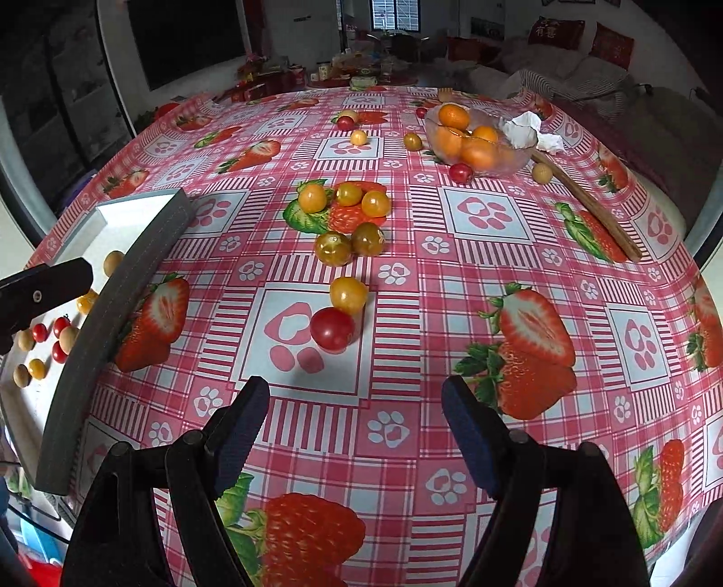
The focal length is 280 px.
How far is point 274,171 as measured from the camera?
10.31 inches

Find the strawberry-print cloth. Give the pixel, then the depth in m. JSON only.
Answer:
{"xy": [488, 212], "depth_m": 0.205}

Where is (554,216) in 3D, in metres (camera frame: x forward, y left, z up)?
(0.201, -0.189, 0.087)

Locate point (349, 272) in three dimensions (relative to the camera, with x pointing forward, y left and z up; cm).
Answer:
(17.6, 0.3, 2.3)

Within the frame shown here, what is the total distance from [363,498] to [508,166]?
283mm

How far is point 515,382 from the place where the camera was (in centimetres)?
12.7

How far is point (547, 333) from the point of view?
0.140m

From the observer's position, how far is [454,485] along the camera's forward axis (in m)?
0.103

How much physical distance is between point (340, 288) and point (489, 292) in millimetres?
94

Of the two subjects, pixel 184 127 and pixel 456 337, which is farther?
pixel 184 127

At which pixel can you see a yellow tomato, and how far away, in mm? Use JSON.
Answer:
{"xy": [348, 295], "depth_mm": 145}

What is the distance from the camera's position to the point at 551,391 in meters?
0.120

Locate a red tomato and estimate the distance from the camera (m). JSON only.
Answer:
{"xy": [332, 328], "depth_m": 0.133}

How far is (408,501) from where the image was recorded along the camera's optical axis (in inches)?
3.98

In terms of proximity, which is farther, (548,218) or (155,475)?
(548,218)

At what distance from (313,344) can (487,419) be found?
3.87 inches

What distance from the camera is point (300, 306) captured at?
0.535ft

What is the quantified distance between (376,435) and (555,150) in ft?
1.373

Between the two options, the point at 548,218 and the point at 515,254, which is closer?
the point at 515,254

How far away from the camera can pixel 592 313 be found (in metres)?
0.145
